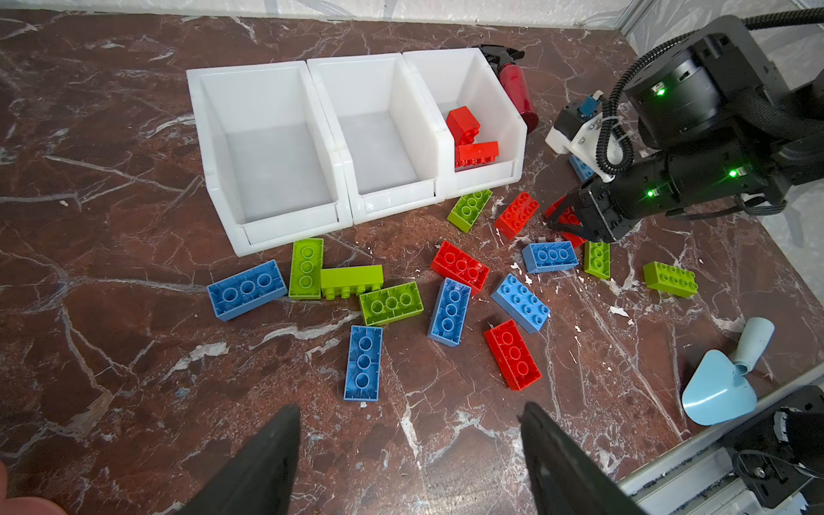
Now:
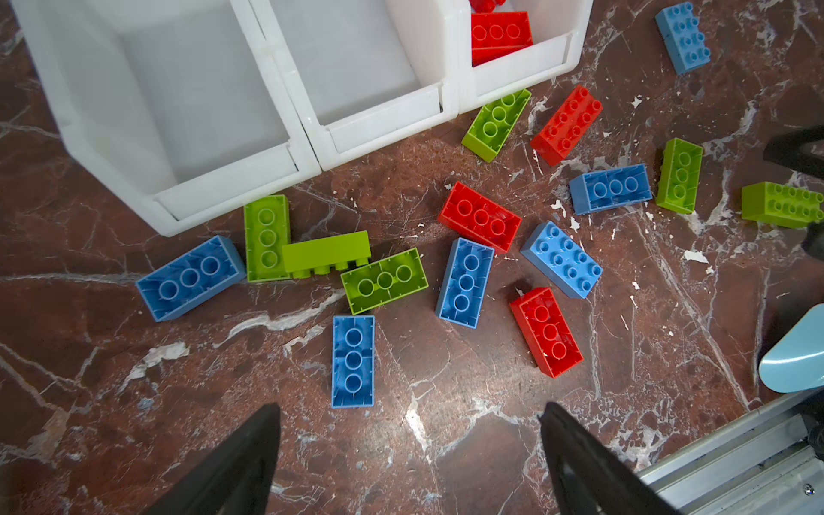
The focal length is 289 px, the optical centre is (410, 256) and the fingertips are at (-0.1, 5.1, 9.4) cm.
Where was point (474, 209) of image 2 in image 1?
[456, 259]
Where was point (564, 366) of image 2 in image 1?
[528, 381]
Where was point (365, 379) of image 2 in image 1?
[372, 377]
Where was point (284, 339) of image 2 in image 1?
[307, 347]
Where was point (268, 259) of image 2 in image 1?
[305, 282]
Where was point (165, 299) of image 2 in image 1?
[225, 301]
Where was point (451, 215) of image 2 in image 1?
[440, 261]
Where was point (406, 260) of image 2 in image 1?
[407, 290]
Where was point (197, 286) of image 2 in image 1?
[251, 294]
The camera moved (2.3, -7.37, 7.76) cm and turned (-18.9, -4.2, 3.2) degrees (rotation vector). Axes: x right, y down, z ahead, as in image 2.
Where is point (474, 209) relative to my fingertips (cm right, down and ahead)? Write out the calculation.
Same point in image 1: (456, 259)
Lens distortion: small
Without the rotation = (456, 259) rotated by (18.9, 4.2, -3.2) degrees = (479, 156)
Shift in y = 156 - 209 = -53 px
Pixels from centre = 156 - 256 = -100 px
Depth = (focal length × move down - pixels from centre × move ahead) / shift = (289 × (-7.37) - (-100) × 7.76) / (-53) = (-2129.93 - (-776)) / (-53) = -1353.93 / (-53) = 25.5 cm
Right of the camera ≈ 5.7 cm
Down from the camera ≈ -3.9 cm
Offset = (right, down, depth) - fingertips = (5.7, -3.9, 25.5) - (-0.1, 5.1, 9.4) = (5.8, -9.0, 16.1) cm
Between the fingers? no
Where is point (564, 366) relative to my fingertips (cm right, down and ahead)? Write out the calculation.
Same point in image 1: (528, 381)
Lens distortion: small
Without the rotation = (528, 381) rotated by (18.9, 4.2, -3.2) degrees = (547, 274)
Shift in y = 274 - 366 = -92 px
Pixels from centre = 274 - 256 = 18 px
Depth = (focal length × move down - pixels from centre × move ahead) / shift = (289 × (-7.37) - 18 × 7.76) / (-92) = (-2129.93 - 139.68) / (-92) = -2269.61 / (-92) = 24.7 cm
Right of the camera ≈ 13.3 cm
Down from the camera ≈ 8.8 cm
Offset = (right, down, depth) - fingertips = (13.3, 8.8, 24.7) - (-0.1, 5.1, 9.4) = (13.4, 3.7, 15.3) cm
Between the fingers? no
